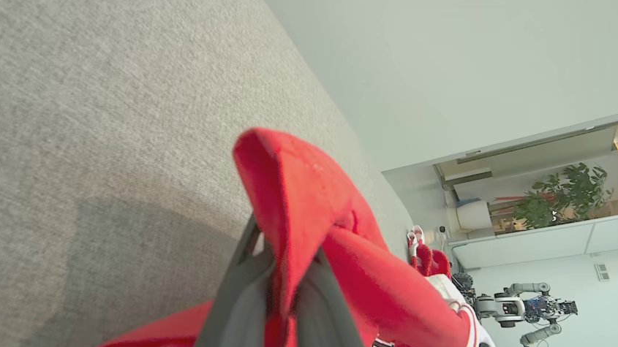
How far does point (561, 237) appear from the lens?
9.572 feet

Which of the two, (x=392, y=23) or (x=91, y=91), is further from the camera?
(x=392, y=23)

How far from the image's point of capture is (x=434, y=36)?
2.178 feet

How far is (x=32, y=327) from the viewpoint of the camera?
8.4 cm

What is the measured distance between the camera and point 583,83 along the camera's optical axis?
0.724 meters

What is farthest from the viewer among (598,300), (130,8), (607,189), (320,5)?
(607,189)

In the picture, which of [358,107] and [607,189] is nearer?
[358,107]

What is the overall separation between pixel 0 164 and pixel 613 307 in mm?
3595

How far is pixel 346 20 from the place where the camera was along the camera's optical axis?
2.104 ft

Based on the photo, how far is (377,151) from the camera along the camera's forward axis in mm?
932

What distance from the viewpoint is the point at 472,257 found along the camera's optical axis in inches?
130.13

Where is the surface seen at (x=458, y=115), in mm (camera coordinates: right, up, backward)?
(316, 123, -815)

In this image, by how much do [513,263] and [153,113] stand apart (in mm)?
3709

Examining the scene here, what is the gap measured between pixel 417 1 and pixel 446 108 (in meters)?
0.261

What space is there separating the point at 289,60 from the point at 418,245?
344mm

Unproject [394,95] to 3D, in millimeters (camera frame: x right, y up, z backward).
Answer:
(174, 160, -777)

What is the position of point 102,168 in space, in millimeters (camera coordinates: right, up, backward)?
(-69, 2, -113)

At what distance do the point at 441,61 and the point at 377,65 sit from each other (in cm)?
11.4

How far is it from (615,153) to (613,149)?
4.7 cm

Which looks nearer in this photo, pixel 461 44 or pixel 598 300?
pixel 461 44

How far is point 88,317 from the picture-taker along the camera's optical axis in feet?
0.321

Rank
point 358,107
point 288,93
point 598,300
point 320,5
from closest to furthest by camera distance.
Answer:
1. point 288,93
2. point 320,5
3. point 358,107
4. point 598,300

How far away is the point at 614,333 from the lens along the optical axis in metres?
2.596
